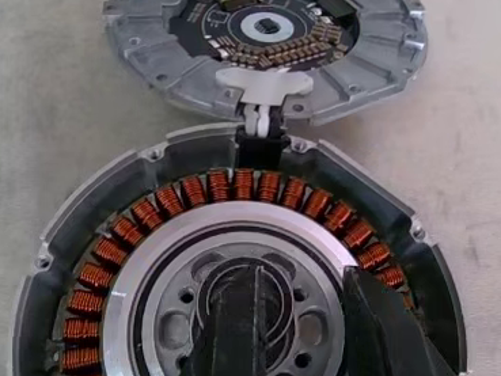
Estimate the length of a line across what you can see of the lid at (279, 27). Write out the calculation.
Actual span ≈ 8.9 cm
Endpoints: (105, 19), (427, 35)
Span in pixels = √((427 − 105)² + (35 − 19)²) = 322 px
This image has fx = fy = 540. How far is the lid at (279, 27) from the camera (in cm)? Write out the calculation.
Distance from the camera = focal length × actual span / span in pixels = 540 × 8.9 / 322 = 14.9 cm
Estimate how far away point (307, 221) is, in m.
0.121
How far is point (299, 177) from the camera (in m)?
0.131
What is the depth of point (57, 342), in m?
0.114
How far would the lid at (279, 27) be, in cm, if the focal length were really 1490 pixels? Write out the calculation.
Distance from the camera = focal length × actual span / span in pixels = 1490 × 8.9 / 322 = 41.2 cm
